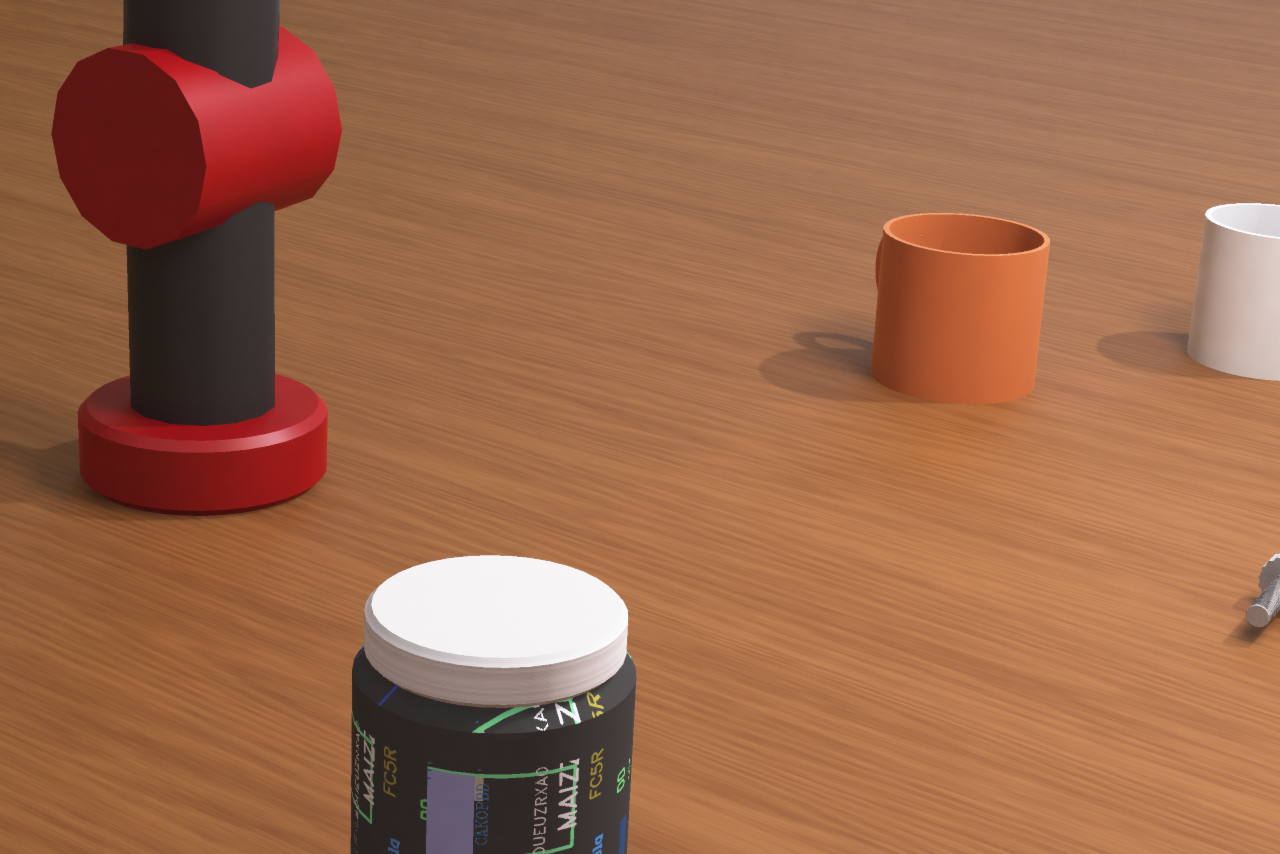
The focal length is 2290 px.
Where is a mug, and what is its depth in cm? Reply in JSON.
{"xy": [959, 307], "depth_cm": 118.1}
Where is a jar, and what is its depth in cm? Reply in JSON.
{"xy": [492, 712], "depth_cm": 61.8}
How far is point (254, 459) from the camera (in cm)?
99.7
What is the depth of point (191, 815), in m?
0.755
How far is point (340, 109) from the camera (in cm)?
181.4
